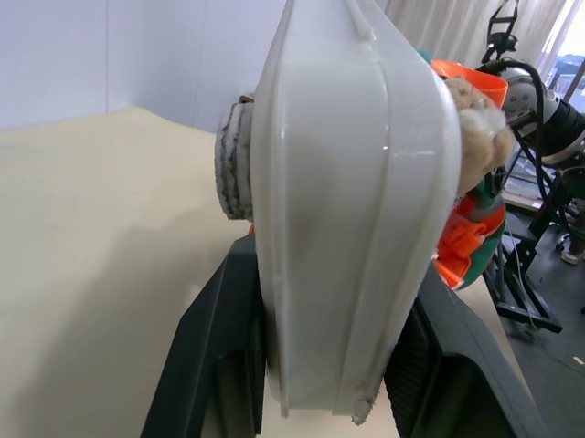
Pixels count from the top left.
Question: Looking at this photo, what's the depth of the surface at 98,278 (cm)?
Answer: 30.6

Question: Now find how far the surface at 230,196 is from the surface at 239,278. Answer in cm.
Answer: 1.5

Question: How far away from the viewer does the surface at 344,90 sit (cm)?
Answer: 5.4

